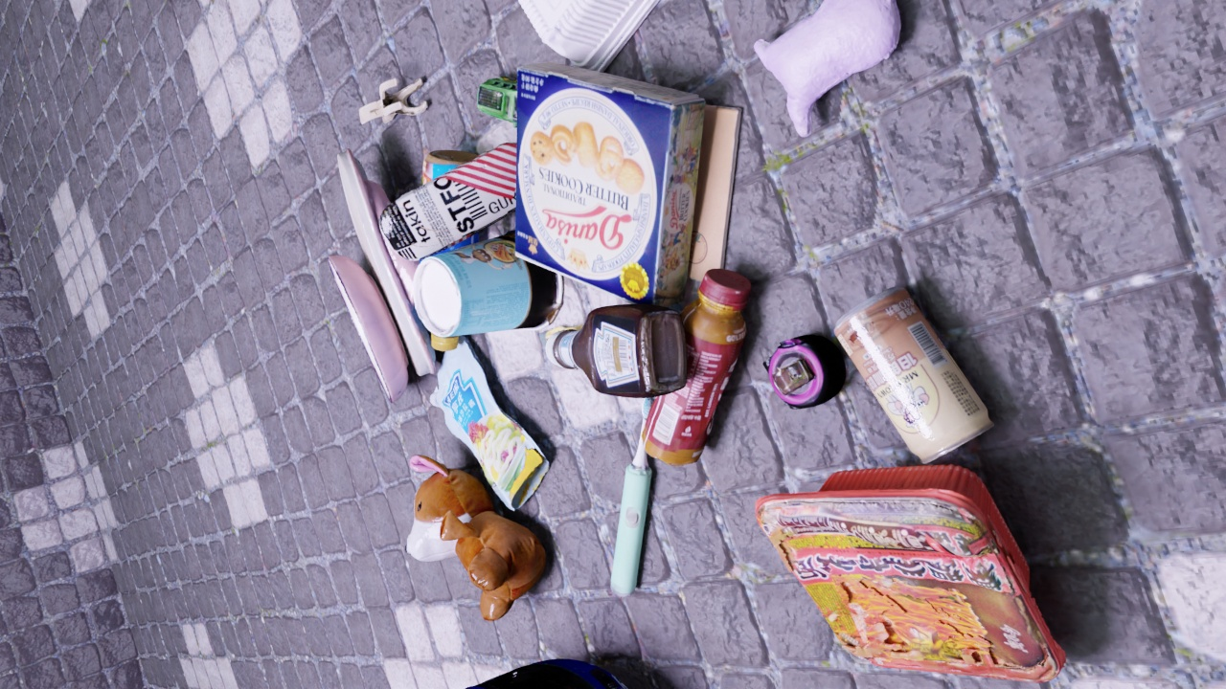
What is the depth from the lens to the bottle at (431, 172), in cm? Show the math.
Opposite edges: (446, 150), (457, 344)
Physical size parallel to the image plane ≈ 21.2 cm
Apparent size = √((457 - 446)² + (344 - 150)²) = 194 px
Focal length ≈ 880 px
Depth = focal length · physical size / apparent size = 880 · 21.2 / 194 = 96.2 cm
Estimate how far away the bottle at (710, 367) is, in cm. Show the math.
Opposite edges: (734, 271), (665, 463)
Physical size parallel to the image plane ≈ 17.4 cm
Apparent size = √((734 - 665)² + (463 - 271)²) = 204 px
Depth = focal length · physical size / apparent size = 880 · 17.4 / 204 = 75.1 cm
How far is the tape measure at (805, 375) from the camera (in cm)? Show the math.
Opposite edges: (767, 371), (846, 371)
Physical size parallel to the image plane ≈ 6.2 cm
Apparent size = 846 - 767 = 79 px
Depth = focal length · physical size / apparent size = 880 · 6.2 / 79 = 69.1 cm
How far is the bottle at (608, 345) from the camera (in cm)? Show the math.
Opposite edges: (545, 350), (687, 350)
Physical size parallel to the image plane ≈ 12.6 cm
Apparent size = 687 - 545 = 142 px
Depth = focal length · physical size / apparent size = 880 · 12.6 / 142 = 78.1 cm
